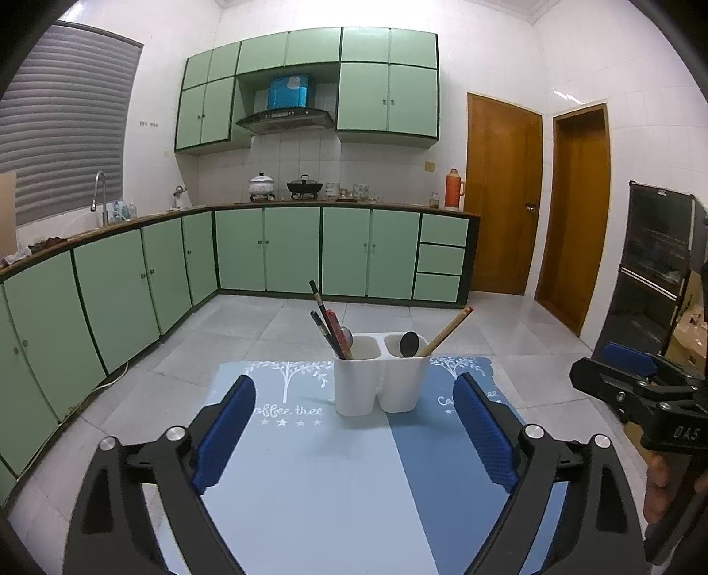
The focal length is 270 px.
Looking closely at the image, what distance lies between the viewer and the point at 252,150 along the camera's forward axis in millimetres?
2210

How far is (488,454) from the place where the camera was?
0.08 m

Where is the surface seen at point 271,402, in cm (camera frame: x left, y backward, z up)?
(14.5, -43.7, -17.8)

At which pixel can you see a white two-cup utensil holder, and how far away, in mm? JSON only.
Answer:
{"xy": [380, 380], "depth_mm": 407}

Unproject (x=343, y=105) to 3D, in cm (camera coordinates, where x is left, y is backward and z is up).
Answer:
(8.1, -166.0, 147.3)

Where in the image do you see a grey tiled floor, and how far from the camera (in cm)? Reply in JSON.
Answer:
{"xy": [248, 335], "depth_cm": 160.3}

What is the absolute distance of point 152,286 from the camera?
1.30 m

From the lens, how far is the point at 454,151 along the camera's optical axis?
6.914ft

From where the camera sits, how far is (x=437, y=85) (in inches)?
60.17

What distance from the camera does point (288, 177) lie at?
2303 millimetres

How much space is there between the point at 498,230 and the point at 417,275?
1.12 m

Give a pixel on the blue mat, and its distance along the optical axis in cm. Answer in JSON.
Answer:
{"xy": [319, 477], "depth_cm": 30.9}

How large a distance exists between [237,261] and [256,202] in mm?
513

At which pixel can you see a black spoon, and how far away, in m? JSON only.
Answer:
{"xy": [409, 344], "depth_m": 0.438}

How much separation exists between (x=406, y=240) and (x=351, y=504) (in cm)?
185.7

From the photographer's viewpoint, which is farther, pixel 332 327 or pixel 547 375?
pixel 547 375

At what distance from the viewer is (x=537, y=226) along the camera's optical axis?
90.34 inches

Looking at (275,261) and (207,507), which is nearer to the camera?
(207,507)

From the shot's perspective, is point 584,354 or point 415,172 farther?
point 415,172

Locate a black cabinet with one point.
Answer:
(659,270)

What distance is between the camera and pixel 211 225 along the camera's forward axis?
1.97 metres

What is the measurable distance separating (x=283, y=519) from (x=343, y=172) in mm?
2474
